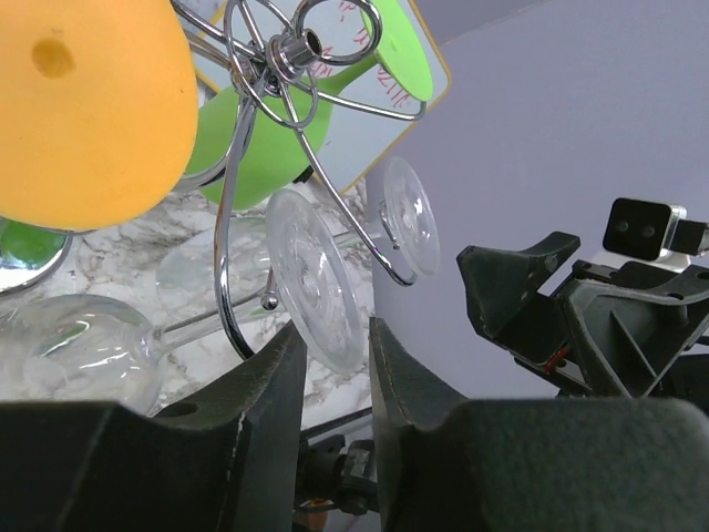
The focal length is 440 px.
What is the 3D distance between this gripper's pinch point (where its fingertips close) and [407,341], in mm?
774

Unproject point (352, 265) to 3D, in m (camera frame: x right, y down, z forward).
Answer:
(-0.011, -0.012, 0.846)

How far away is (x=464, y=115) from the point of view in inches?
34.64

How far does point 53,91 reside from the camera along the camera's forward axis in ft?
0.304

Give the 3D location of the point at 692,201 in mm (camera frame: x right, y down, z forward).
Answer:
(519, -109, 665)

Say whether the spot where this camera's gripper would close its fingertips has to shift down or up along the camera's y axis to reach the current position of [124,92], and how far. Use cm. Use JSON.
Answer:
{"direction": "up", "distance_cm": 6.3}

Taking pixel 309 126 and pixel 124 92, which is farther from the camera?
pixel 309 126

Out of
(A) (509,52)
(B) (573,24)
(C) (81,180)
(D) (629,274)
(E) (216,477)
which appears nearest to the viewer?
(E) (216,477)

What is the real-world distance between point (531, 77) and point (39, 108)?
0.890 metres

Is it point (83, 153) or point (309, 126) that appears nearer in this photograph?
point (83, 153)

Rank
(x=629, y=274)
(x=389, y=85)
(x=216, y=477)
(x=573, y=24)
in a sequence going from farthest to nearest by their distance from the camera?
1. (x=573, y=24)
2. (x=389, y=85)
3. (x=629, y=274)
4. (x=216, y=477)

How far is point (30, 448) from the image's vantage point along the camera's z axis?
0.103ft

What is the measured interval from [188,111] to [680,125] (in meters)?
0.812

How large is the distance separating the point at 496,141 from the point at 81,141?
2.770 feet

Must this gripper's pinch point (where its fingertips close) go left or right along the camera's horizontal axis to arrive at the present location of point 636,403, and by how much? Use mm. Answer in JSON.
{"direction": "right", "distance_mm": 29}

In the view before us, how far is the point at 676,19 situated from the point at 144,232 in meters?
0.861

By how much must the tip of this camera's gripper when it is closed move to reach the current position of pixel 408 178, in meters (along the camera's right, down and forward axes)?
(0.033, -0.068, 0.081)

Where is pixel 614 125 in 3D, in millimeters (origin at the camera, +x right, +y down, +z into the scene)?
(436, -248, 731)

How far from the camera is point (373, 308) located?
903mm

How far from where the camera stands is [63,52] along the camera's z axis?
0.311 feet

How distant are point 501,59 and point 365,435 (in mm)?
767

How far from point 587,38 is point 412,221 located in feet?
2.521

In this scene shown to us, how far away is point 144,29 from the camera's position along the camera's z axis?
0.110 m

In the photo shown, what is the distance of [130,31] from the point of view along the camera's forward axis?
0.352 feet

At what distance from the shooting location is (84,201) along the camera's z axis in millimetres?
96

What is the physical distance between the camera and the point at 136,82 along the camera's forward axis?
0.109m
